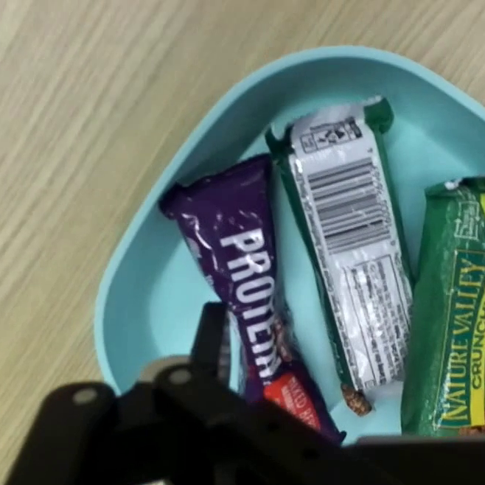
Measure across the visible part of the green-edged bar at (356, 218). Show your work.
Physical size ≈ 11.0 cm
Edges: (323, 108), (403, 371)
Size in pixels = √((403 - 323)² + (371 - 108)²) = 275 px
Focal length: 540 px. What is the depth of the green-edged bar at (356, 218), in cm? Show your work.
Depth = focal length × physical size / size in pixels = 540 × 11.0 / 275 = 21.6 cm
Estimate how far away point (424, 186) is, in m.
0.228
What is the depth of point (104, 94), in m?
0.222
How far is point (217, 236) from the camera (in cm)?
20.4
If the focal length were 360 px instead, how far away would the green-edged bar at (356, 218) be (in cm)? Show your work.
Depth = focal length × physical size / size in pixels = 360 × 11.0 / 275 = 14.4 cm
